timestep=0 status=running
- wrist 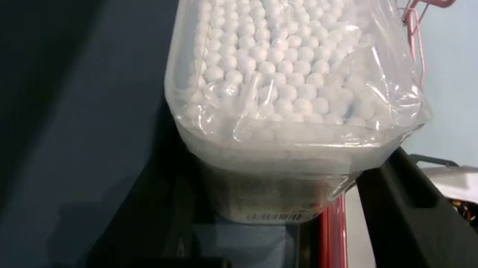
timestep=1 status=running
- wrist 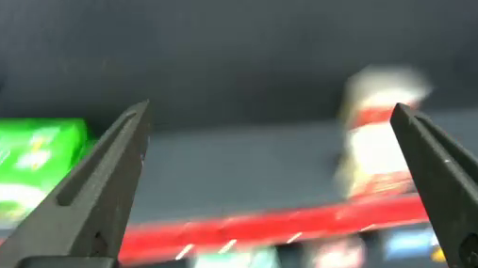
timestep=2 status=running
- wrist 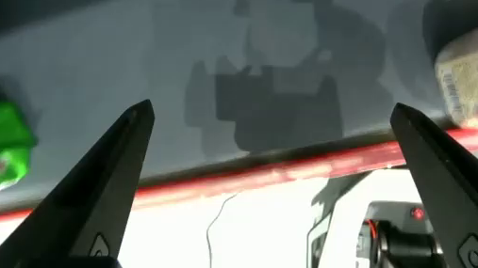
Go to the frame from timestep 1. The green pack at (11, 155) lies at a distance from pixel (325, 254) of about 0.62 m.
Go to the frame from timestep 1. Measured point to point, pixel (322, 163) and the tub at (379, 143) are 0.09 m apart.
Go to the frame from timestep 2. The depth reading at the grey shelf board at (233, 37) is 0.20 m.
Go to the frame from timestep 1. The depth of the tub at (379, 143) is 0.34 m.
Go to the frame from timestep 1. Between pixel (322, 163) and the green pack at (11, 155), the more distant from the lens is pixel (322, 163).
